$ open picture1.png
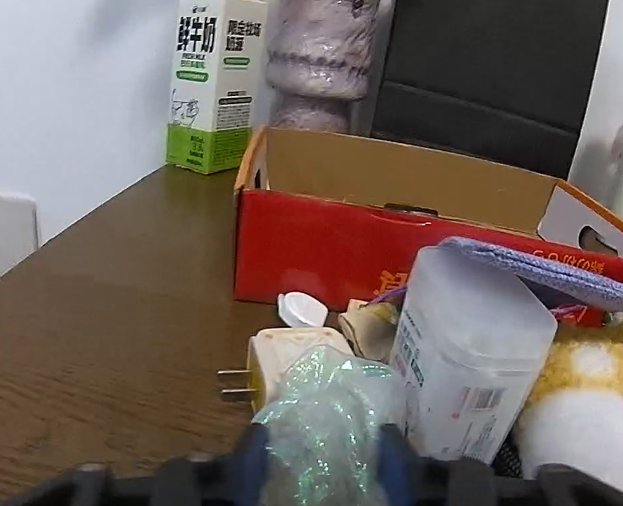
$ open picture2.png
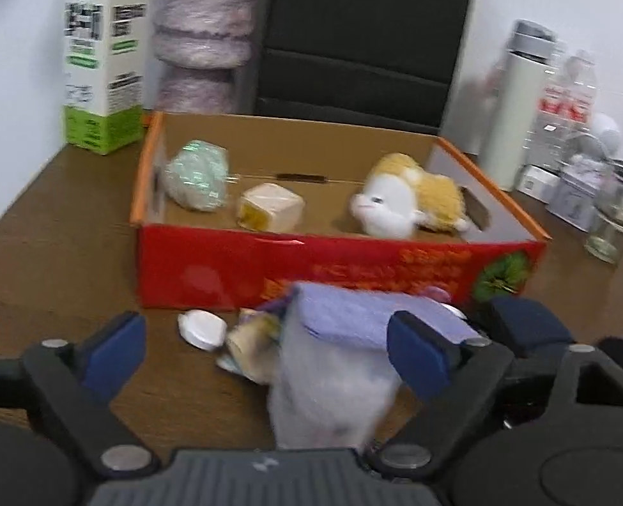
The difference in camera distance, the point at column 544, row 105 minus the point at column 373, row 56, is 10.8 centimetres.
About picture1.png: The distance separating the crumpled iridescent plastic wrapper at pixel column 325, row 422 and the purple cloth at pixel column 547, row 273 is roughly 9.4 centimetres.
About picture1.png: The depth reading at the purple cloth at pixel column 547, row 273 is 16.5 centimetres.
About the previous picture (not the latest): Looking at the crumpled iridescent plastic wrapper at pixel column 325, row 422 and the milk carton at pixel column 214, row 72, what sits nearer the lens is the crumpled iridescent plastic wrapper.
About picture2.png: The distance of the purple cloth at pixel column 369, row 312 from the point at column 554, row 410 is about 14.9 centimetres.
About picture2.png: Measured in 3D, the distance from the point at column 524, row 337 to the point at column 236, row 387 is 19.9 centimetres.
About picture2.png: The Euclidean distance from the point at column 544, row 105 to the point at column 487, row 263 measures 45.2 centimetres.
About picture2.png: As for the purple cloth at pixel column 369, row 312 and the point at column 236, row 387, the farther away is the point at column 236, row 387.
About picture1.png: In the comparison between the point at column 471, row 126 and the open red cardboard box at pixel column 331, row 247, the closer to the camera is the open red cardboard box at pixel column 331, row 247.
